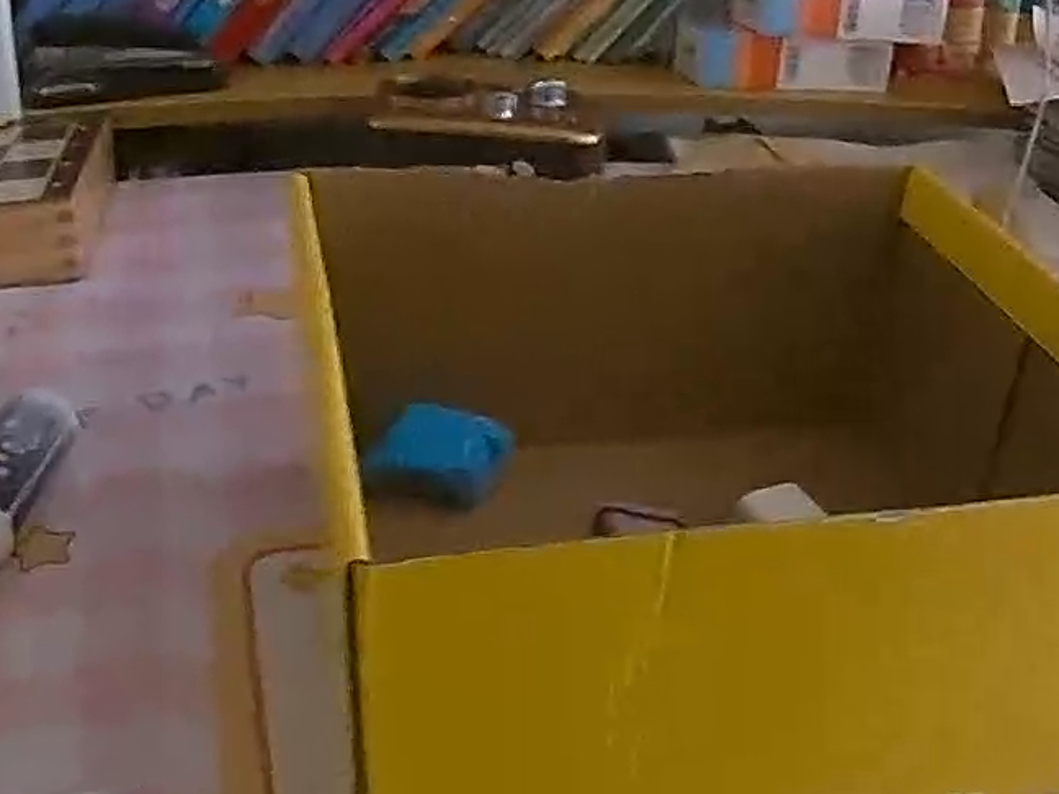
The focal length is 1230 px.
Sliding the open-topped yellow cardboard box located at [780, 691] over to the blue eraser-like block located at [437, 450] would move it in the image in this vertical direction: up.
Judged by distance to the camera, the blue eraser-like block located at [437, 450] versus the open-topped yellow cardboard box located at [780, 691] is farther.
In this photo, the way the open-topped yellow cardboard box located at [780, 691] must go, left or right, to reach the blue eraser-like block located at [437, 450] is left.
